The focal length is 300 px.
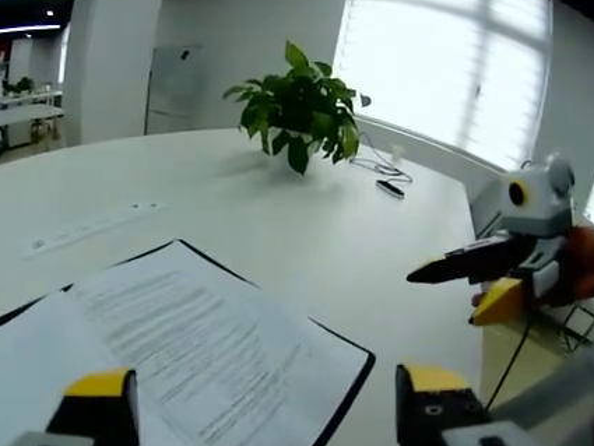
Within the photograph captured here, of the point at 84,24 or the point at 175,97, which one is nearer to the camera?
the point at 84,24

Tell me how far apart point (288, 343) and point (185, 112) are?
3302 millimetres

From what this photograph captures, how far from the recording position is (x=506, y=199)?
24.6 cm

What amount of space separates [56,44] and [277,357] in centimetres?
794.6

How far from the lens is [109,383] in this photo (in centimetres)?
7.4

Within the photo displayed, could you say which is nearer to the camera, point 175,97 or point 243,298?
point 243,298

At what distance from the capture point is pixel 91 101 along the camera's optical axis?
196.7cm

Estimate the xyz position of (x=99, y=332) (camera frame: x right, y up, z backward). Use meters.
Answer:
(-0.189, -0.105, -0.224)

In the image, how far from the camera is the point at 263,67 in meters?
2.487

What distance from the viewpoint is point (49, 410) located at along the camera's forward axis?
135mm

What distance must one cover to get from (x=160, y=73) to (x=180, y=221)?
3.321 metres

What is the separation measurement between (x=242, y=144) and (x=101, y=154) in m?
0.541

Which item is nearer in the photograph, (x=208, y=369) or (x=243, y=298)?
(x=208, y=369)

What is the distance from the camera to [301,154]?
757 millimetres

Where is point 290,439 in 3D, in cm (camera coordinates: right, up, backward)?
(-0.1, -16.7, -18.3)

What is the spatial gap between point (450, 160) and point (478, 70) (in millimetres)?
781

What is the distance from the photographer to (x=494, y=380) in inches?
10.72

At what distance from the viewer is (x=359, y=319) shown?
0.352 metres

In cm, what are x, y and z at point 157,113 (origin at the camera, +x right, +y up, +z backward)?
(-168.6, 137.3, -316.6)

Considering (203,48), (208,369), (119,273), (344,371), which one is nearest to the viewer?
(208,369)

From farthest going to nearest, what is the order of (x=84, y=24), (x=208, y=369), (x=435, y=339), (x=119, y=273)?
1. (x=84, y=24)
2. (x=435, y=339)
3. (x=119, y=273)
4. (x=208, y=369)

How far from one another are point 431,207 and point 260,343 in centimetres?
80.6

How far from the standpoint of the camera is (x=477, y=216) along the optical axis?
927 millimetres
